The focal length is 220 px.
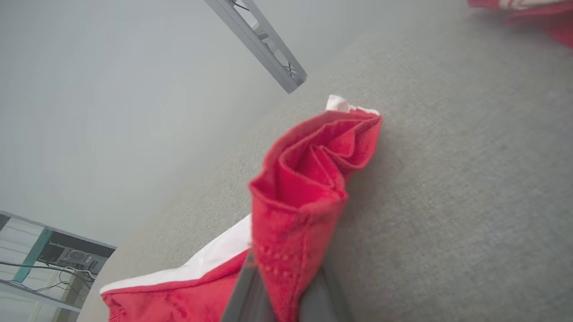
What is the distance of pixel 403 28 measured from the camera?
0.196m

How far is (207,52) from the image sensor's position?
1.683ft

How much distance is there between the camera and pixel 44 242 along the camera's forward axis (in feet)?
3.573

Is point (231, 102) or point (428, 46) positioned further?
point (231, 102)

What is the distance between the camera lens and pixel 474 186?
0.099 meters

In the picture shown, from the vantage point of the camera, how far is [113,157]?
66.1 cm

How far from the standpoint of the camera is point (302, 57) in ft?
1.845

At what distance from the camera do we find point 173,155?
690 millimetres

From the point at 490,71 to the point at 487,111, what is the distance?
0.030m

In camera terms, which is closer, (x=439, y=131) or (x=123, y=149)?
(x=439, y=131)

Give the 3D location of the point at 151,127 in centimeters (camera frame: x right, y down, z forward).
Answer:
(-37.9, -14.7, 61.6)

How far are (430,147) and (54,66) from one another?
74.8cm

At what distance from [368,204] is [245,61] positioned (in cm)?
53.3

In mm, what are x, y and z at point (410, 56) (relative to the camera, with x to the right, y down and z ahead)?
(97, -97, 170)

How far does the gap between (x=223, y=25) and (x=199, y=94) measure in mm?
174

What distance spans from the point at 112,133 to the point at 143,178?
176mm

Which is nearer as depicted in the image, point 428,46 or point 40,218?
point 428,46

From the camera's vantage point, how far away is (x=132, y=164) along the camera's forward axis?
2.261ft

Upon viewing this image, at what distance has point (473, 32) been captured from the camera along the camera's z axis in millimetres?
141

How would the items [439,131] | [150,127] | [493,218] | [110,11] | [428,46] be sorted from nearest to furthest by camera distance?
[493,218], [439,131], [428,46], [110,11], [150,127]

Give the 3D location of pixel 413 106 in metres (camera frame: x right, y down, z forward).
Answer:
(0.082, -0.047, 0.142)

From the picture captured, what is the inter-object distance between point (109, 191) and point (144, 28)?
0.551m

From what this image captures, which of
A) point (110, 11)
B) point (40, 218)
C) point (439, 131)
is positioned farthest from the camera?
point (40, 218)
